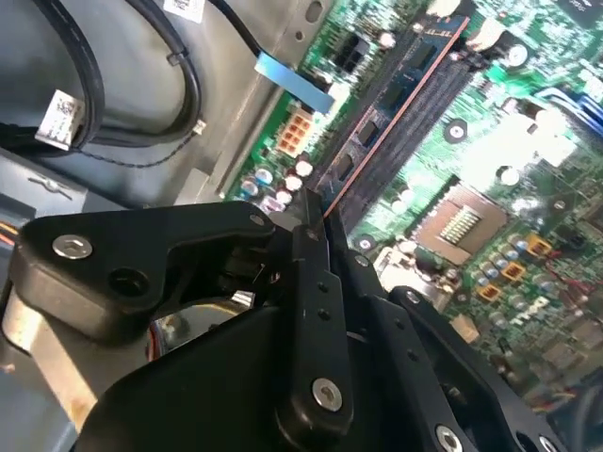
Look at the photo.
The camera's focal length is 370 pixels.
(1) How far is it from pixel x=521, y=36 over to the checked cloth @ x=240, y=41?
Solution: Not in view.
